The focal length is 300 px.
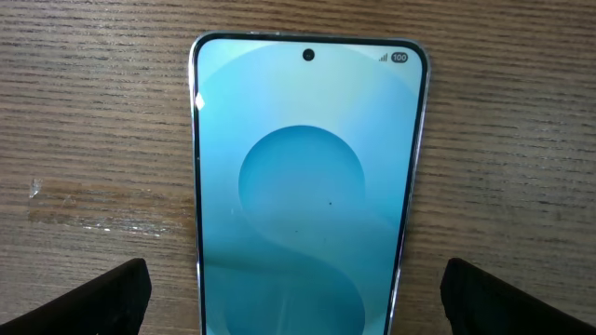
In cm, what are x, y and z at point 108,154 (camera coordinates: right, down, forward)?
(-6.9, -0.5, 10.8)

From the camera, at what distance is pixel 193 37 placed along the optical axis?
9.9 cm

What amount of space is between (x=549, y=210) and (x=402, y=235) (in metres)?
0.055

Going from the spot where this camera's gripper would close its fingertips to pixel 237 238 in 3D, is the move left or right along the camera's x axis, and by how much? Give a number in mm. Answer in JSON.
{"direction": "left", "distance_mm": 21}

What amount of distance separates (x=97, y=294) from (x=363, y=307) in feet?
0.298

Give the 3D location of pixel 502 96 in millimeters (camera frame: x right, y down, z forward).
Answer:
(69, -24, 101)

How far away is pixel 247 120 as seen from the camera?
101 mm

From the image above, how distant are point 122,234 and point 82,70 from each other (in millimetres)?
61

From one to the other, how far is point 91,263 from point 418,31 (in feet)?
0.486

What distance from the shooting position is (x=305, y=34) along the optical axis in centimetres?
9.7

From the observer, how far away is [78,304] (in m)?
0.065

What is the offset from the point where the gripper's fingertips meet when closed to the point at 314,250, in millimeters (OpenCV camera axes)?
(7, -3, 17)

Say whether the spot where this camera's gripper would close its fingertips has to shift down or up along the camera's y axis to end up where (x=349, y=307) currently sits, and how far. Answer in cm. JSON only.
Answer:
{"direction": "down", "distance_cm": 2.1}

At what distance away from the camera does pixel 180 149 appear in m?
0.107

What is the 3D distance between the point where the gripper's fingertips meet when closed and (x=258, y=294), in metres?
0.031

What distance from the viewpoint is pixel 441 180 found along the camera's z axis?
0.354ft

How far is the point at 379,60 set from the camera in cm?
9.6

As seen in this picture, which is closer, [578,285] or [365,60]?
[365,60]

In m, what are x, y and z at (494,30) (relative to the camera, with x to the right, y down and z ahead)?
(0.063, -0.044, 0.096)

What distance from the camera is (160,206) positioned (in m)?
0.113

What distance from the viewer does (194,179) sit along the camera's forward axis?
0.356ft

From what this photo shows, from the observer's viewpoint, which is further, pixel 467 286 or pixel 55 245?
pixel 55 245

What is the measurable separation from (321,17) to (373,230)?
0.075m

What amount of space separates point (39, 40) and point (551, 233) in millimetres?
194
